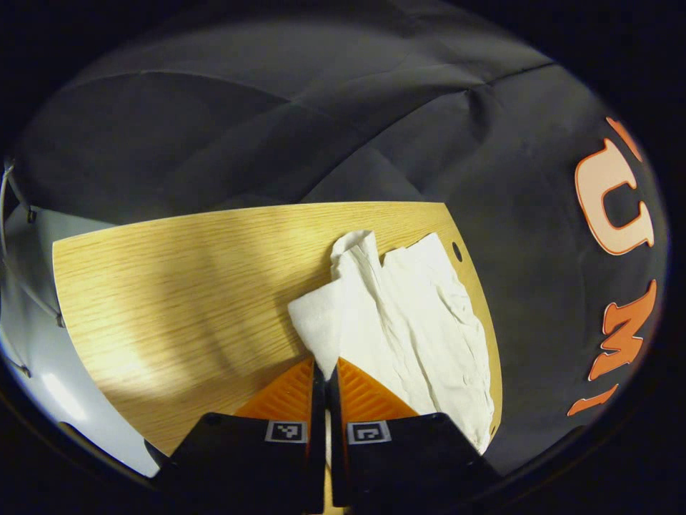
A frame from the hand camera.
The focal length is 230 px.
How far is the light wooden table at <174, 286> from the surface at <147, 356>, in mm? Digits only.
Answer: 51
Given the surface at <241, 116> and the surface at <203, 265>, return the one farther from the camera.
Answer: surface at <241, 116>
Is the distance from the camera to the light wooden table at <174, 286> greater than the distance to the surface at <499, 365>? True or false?
Answer: false
Tell me how far into the scene the surface at <350, 317> sits, measured from the camera. (in mm) Digits only.
Answer: 175
The surface at <203, 265> from the surface at <499, 365>, distance, in mm? Digits only.
Answer: 937
What distance is there between the surface at <404, 232> and the surface at <350, 317>, in mm? Digits only.
Answer: 211
Depth-wise, which is further back, the surface at <269, 164> or the surface at <404, 232>?
Answer: surface at <269, 164>
Can you tell how far the surface at <147, 356> is from the camera, in mm? Digits only.
Answer: 77
